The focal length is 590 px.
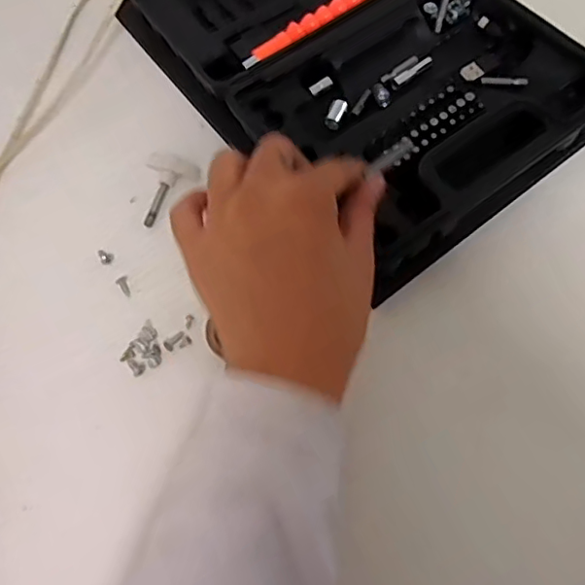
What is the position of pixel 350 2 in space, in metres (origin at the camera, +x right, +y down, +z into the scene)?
(0.042, -0.210, 0.402)

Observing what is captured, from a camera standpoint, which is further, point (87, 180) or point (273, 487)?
point (87, 180)

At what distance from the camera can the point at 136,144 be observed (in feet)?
1.361

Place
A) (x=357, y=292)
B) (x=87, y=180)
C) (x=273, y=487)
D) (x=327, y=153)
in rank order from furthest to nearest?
(x=87, y=180), (x=327, y=153), (x=357, y=292), (x=273, y=487)

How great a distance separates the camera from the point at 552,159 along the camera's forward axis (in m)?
0.353

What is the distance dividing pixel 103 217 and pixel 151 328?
91mm

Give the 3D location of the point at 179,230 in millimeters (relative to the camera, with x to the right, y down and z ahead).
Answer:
(-52, -29, 275)

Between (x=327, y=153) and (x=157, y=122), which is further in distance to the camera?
(x=157, y=122)

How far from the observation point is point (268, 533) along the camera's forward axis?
0.731 ft

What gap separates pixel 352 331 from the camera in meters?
0.248

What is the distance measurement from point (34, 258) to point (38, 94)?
14.8cm

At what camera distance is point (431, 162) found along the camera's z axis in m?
0.333

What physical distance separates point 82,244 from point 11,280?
4.6 centimetres

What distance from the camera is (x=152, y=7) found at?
424 mm

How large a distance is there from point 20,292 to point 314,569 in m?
0.251

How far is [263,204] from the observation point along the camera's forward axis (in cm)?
24.2

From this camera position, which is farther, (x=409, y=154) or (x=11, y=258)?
(x=11, y=258)

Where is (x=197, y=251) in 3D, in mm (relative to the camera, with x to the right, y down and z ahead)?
(-41, -19, 264)

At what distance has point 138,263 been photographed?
0.378m

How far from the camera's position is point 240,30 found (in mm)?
428

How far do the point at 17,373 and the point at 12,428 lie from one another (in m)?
0.031

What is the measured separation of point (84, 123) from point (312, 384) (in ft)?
0.944

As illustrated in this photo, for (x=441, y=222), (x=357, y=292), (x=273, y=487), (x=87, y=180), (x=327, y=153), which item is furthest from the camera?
(x=87, y=180)
